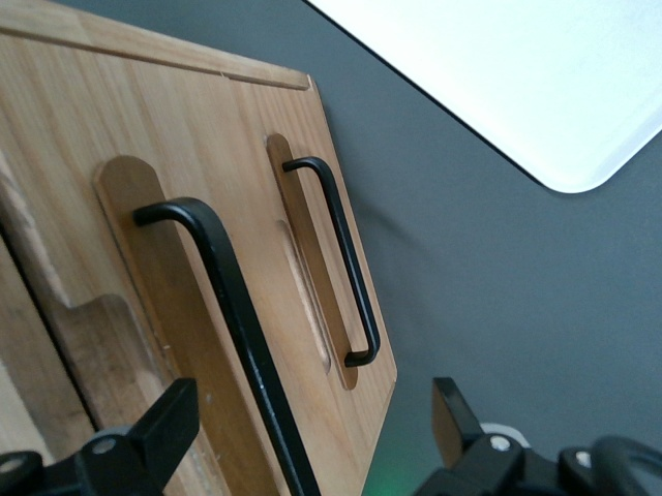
How far must the fingertips go to be at the thick-looking dark bar handle at (355, 359) (centimetres)? Just the number. 16.9
